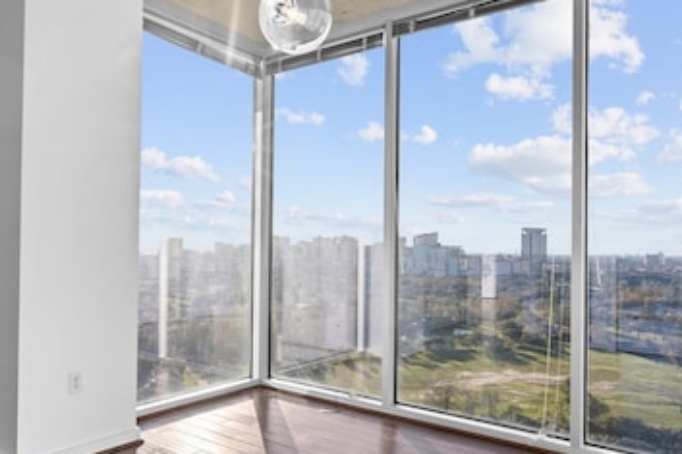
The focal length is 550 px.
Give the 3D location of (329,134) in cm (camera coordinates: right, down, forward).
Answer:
(-10, -74, 442)

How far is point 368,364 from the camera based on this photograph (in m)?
4.15

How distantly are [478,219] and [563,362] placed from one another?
3.38 feet

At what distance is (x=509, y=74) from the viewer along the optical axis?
3.57 meters

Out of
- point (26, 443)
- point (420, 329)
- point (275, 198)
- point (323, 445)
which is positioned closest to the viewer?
point (26, 443)

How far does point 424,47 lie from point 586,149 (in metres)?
1.37

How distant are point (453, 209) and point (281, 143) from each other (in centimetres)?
165

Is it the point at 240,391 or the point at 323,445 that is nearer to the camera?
the point at 323,445

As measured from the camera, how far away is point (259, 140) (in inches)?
184

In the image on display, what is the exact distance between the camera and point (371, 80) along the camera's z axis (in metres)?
4.20

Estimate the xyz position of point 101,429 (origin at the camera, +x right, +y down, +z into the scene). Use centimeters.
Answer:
(-138, 117, 307)

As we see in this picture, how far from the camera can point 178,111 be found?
3991 millimetres

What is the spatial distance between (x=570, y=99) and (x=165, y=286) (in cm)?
294

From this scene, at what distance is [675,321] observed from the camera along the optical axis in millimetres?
2956

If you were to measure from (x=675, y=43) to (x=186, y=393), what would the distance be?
150 inches

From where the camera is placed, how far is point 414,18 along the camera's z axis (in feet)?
12.8

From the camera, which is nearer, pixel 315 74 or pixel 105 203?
pixel 105 203

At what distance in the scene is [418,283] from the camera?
394 centimetres

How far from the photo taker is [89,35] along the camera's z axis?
3057 millimetres

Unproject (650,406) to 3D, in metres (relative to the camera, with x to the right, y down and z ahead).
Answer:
(1.67, 0.98, 2.99)

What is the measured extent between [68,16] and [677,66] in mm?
3283

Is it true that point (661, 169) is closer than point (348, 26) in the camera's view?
Yes

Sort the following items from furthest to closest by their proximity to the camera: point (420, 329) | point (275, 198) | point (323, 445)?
point (275, 198)
point (420, 329)
point (323, 445)
